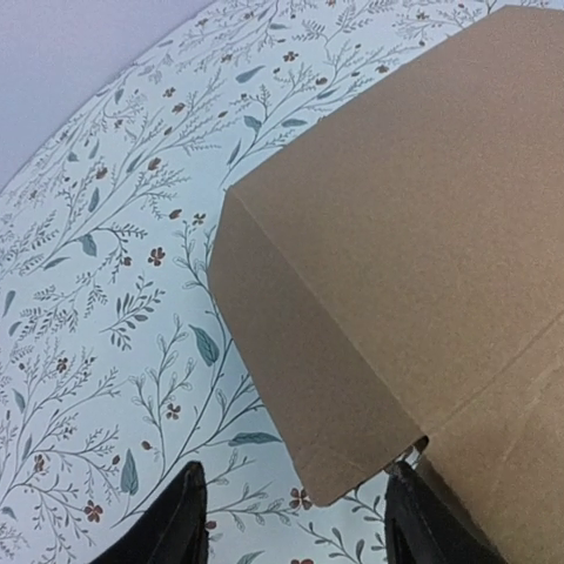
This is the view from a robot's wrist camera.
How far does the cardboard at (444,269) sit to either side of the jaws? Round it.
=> The lateral offset of the cardboard at (444,269) from the gripper fingertips is 5 centimetres to the right.
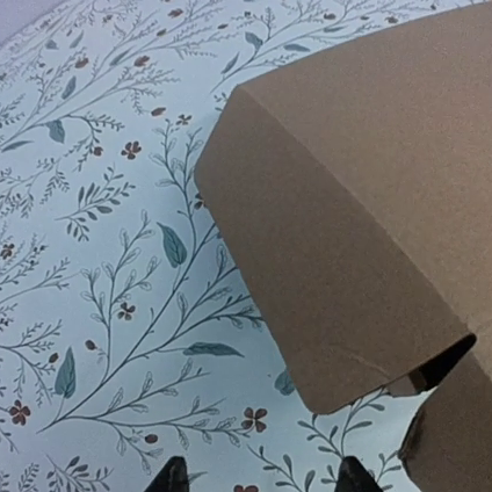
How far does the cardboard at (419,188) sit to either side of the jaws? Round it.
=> The lateral offset of the cardboard at (419,188) from the gripper fingertips is 5 centimetres to the right.
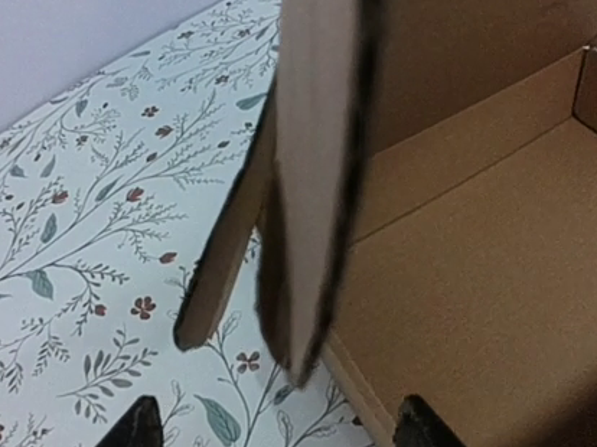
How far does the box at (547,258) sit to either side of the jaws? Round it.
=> The lateral offset of the box at (547,258) from the gripper fingertips is 15 centimetres to the right.
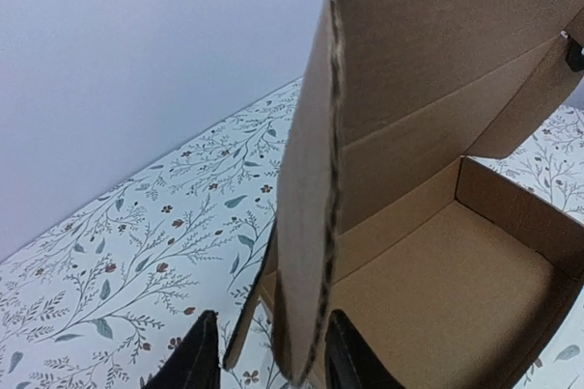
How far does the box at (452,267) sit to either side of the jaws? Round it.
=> The lateral offset of the box at (452,267) from the gripper fingertips is 18 centimetres to the right.
